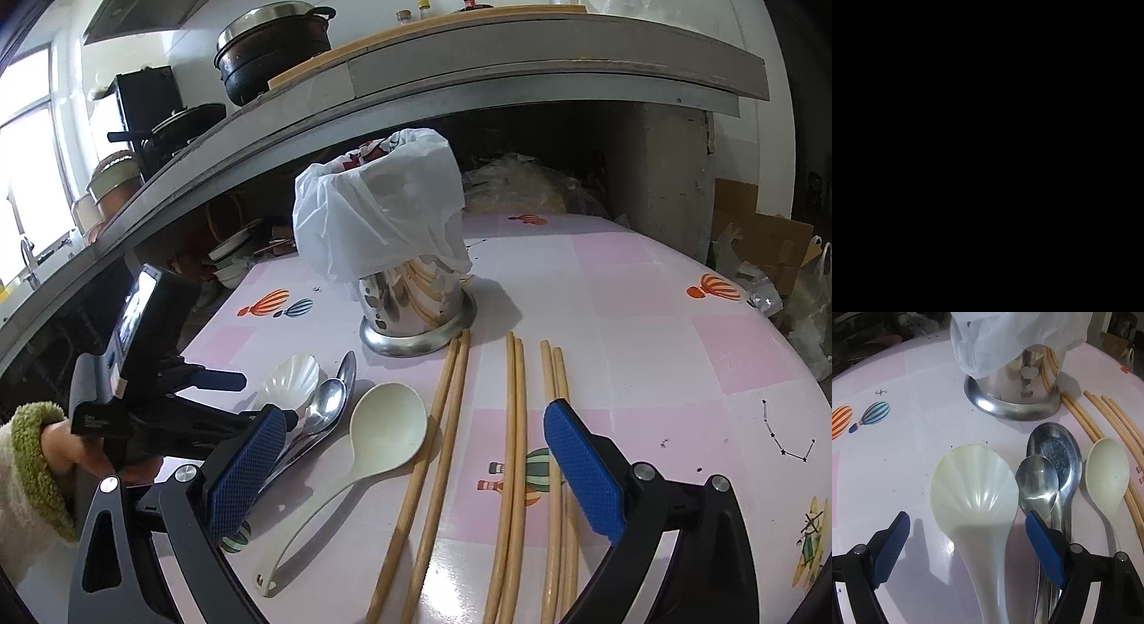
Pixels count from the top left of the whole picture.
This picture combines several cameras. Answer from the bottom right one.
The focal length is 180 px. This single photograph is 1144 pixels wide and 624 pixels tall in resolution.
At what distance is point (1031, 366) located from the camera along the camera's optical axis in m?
0.131

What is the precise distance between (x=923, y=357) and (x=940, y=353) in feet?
0.092

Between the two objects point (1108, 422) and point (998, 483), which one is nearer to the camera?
point (998, 483)

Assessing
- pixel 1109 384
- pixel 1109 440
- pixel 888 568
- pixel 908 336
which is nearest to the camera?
pixel 888 568

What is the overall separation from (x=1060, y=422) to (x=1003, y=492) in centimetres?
10.5

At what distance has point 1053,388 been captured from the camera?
0.179m

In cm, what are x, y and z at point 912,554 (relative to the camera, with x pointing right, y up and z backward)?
(-5.6, -6.6, -11.5)

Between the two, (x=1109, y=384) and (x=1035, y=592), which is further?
(x=1109, y=384)

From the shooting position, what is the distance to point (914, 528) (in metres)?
0.125

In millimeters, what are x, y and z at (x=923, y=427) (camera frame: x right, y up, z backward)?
(-66, 42, -170)

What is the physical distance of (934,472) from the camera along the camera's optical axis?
141 mm

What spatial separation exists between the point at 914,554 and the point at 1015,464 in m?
0.112

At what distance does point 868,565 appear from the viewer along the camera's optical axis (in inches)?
2.28

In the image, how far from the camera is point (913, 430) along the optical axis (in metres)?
0.169

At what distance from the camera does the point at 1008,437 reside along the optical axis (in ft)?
0.545

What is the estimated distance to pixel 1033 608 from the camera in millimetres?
98

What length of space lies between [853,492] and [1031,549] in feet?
0.549
